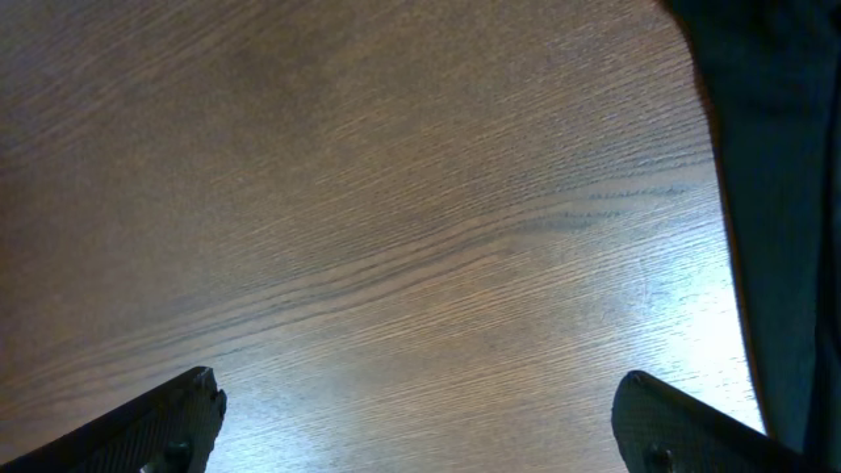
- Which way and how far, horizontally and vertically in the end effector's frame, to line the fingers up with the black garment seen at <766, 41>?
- 0.161 m right, 0.071 m up.
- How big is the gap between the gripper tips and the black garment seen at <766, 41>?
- 0.228 m.
